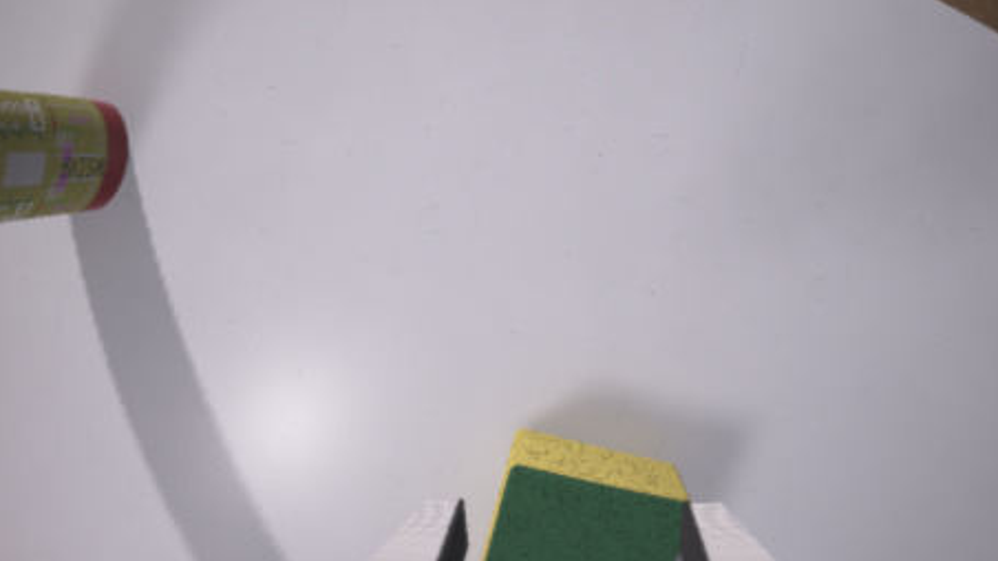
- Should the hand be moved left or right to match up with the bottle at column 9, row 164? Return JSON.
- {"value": "left"}
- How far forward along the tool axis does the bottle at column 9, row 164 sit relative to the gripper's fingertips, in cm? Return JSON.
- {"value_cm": 3.0}
